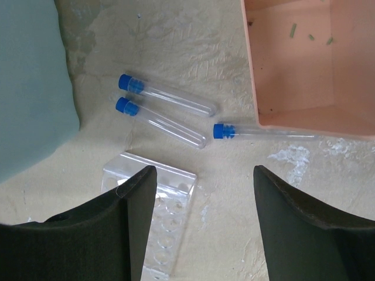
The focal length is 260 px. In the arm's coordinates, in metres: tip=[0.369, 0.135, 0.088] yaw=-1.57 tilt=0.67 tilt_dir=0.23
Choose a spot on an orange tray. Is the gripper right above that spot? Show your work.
Orange tray: at (318, 70)
Spot straight below the gripper: (221, 141)
Error right in the picture ≈ 0.074 m
Error up in the picture ≈ 0.059 m
Picture right, in the arm's axes = (cos(yaw), sin(yaw)) = (cos(-1.57), sin(-1.57)) = (0.001, -1.000)
Picture up, in the arm's axes = (-sin(yaw), cos(yaw)) = (1.000, 0.001)
Move = error right · picture right + error up · picture up = 0.074 · (0.001, -1.000) + 0.059 · (1.000, 0.001) = (0.059, -0.074) m
Goal = tip + move = (0.369, 0.135) + (0.059, -0.074) = (0.428, 0.061) m
Distance to move = √(0.059² + (-0.074)²) = 0.095 m
Lined up (within 0.02 m)? 0.095 ≥ 0.02, so no
